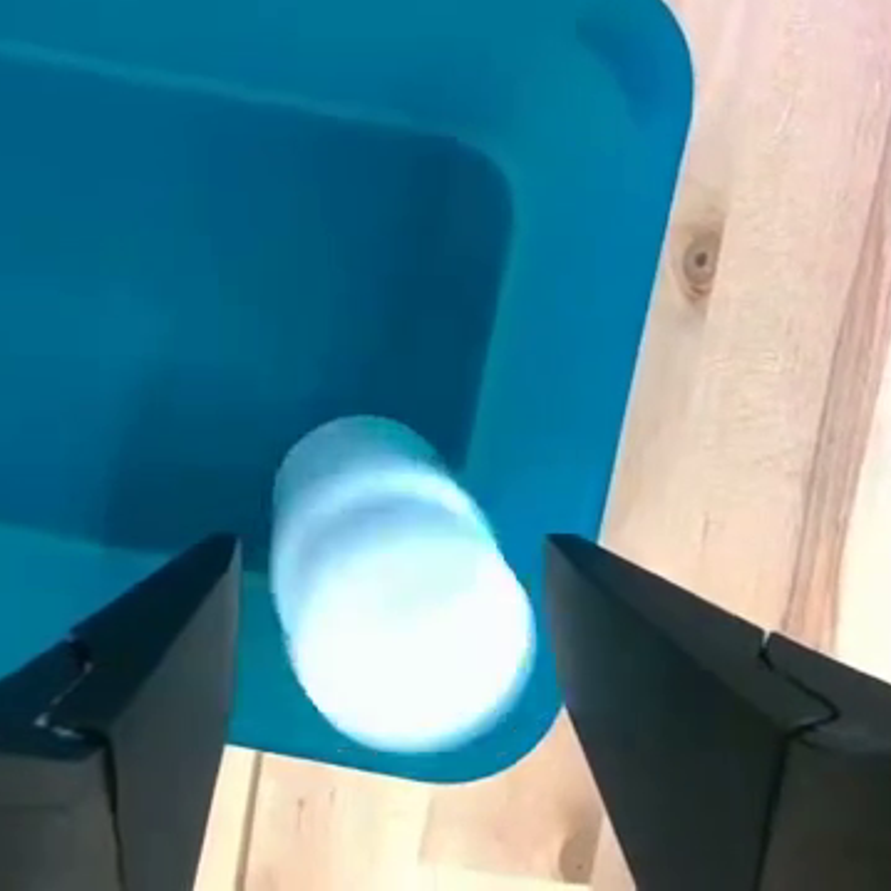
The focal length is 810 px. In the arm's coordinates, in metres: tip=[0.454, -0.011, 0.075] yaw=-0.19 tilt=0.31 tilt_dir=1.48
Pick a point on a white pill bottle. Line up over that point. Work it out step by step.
White pill bottle: at (395, 586)
Where the gripper would land: (412, 578)
Offset right in the image ≈ -0.003 m
Offset up in the image ≈ 0.000 m
Image right, in the arm's axes = (cos(yaw), sin(yaw)) = (cos(-0.19), sin(-0.19)) = (0.982, -0.189)
Image up, in the arm's axes = (-sin(yaw), cos(yaw)) = (0.189, 0.982)
Move = offset right * image right + offset up * image up = -0.003 * (0.982, -0.189) + 0.000 * (0.189, 0.982) = (-0.003, 0.001) m
Goal = tip + move = (0.454, -0.011) + (-0.003, 0.001) = (0.451, -0.010) m
Length of the move = sqrt((-0.003)^2 + 0.001^2) = 0.003 m
Lined up already (within 0.02 m)? 0.003 < 0.02, so yes
